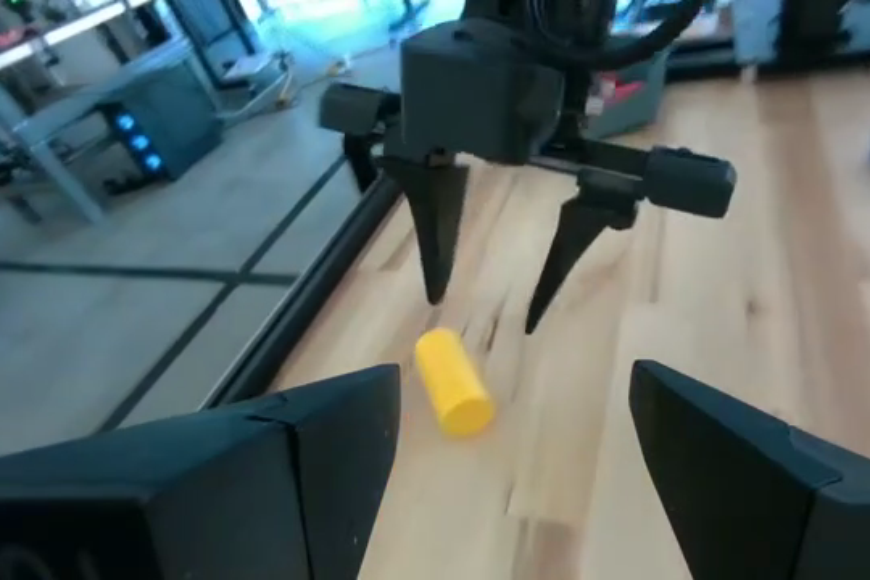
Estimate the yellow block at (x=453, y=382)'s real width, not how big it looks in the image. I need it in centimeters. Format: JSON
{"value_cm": 3.2}
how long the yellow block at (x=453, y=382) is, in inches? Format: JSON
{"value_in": 2.7}
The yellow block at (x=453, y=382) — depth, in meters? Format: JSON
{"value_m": 0.290}
